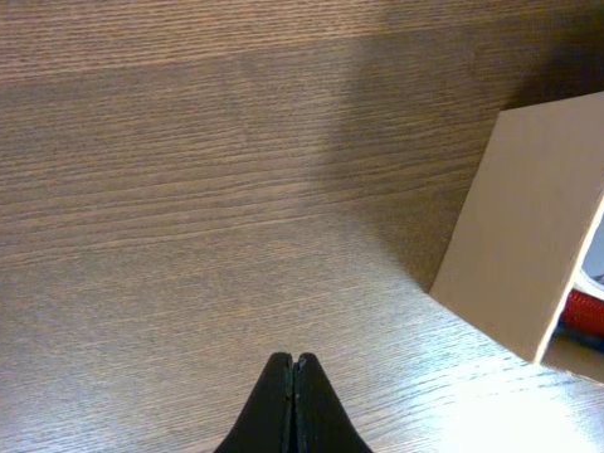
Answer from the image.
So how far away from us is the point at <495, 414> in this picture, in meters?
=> 0.309 meters
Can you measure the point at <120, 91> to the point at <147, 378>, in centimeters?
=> 18.0 centimeters
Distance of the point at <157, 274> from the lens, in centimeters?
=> 25.5 centimeters
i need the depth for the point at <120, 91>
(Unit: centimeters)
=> 23.7 centimeters
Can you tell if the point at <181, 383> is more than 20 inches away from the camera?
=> No
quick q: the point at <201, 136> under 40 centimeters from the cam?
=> Yes
